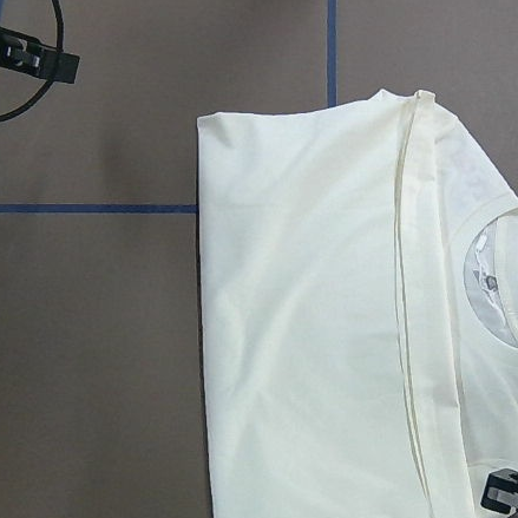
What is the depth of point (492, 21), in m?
0.985
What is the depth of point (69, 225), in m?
0.891
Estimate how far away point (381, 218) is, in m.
0.891
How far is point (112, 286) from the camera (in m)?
0.862
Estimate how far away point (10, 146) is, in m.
0.928
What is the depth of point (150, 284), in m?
0.865
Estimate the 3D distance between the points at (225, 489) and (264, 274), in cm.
22.4
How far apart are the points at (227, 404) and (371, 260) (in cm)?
21.4
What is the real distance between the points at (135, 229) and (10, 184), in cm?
14.9
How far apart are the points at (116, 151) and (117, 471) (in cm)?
36.0
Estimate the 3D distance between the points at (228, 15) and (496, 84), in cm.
32.9
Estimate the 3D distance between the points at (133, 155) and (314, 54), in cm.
24.3
